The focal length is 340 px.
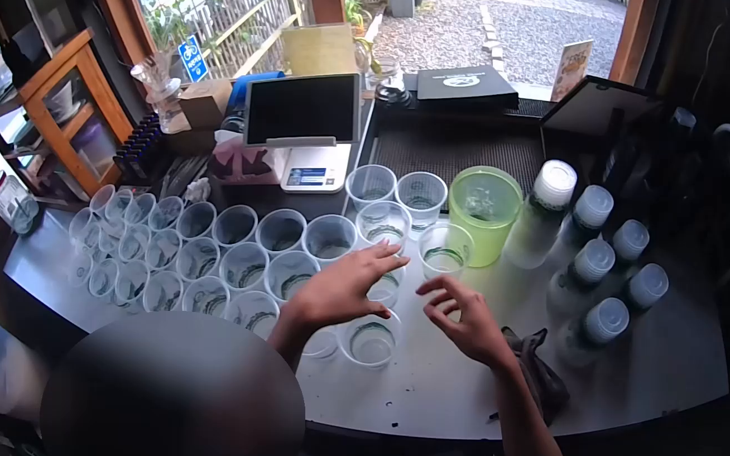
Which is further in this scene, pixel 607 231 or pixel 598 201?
pixel 607 231

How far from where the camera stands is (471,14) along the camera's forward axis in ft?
11.864

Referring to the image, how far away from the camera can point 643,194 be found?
0.525 metres

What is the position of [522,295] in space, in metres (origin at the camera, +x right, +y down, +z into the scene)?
(0.289, 0.130, 0.581)

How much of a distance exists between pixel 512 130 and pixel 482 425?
651mm

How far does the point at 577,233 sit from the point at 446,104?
0.458 metres

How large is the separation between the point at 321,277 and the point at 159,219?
519 mm

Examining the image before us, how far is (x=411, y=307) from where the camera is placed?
55.6 cm

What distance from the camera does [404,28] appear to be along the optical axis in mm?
3484

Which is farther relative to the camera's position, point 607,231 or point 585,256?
point 607,231

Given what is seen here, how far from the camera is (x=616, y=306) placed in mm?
385

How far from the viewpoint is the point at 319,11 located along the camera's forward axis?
0.709 meters

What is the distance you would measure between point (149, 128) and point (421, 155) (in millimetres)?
769

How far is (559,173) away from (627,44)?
47.9 cm

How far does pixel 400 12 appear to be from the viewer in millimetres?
3666

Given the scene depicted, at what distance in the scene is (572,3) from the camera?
397.6 centimetres

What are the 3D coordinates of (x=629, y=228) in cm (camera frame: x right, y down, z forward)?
(43.7, 1.1, 44.7)

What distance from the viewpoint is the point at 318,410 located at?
1.612 feet

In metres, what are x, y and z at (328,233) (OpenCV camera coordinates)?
(-0.062, 0.009, 0.585)

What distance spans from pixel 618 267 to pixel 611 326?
0.588ft
